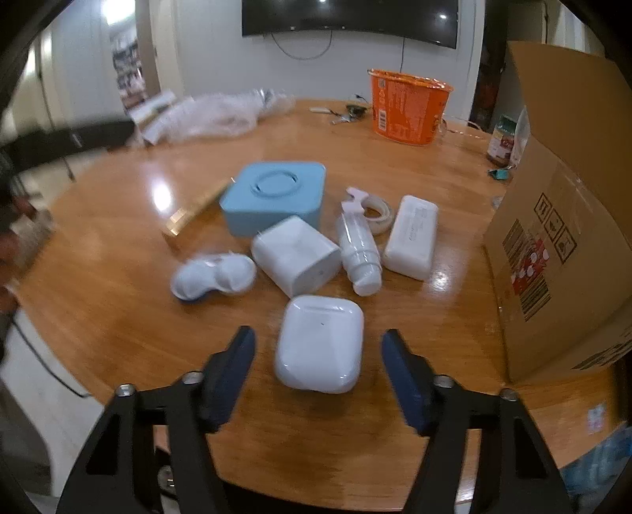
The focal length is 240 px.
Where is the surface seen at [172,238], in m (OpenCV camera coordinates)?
(-0.120, -0.027, 0.179)

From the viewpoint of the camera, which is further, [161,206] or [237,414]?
[161,206]

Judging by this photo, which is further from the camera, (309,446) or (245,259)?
(245,259)

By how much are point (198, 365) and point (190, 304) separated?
4.6 cm

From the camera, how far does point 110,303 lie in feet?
0.494

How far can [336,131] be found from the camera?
34.8 centimetres

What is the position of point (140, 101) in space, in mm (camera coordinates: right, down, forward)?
(-2487, -2406, 2142)

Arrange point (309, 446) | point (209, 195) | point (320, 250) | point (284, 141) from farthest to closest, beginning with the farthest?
point (284, 141)
point (209, 195)
point (320, 250)
point (309, 446)

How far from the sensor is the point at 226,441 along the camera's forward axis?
3.93 inches

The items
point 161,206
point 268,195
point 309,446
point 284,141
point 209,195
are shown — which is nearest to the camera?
point 309,446

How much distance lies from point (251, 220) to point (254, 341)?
9.8 centimetres

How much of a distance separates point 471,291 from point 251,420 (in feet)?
0.567

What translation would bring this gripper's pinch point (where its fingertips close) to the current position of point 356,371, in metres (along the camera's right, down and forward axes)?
(0.018, 0.012, -0.022)

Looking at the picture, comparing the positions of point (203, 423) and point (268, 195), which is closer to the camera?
point (203, 423)

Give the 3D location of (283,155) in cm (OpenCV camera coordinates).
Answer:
(-4.1, -14.7, 28.9)

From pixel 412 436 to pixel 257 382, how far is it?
3.59 inches

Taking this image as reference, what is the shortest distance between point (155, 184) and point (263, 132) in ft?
0.640

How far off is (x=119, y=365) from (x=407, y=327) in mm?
199

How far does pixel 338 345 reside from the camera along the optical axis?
11.4cm

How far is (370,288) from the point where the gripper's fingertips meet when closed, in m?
0.042

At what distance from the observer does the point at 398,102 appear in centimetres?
26.5

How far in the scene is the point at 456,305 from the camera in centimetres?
15.0

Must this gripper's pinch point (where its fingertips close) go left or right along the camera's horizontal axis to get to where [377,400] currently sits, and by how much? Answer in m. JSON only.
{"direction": "right", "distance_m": 0.033}

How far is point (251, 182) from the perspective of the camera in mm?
197

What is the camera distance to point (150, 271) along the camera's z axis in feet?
0.563

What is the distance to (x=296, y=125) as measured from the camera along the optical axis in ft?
1.222

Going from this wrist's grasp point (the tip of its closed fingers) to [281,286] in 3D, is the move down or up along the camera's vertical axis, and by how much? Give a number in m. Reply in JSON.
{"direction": "up", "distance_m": 0.027}
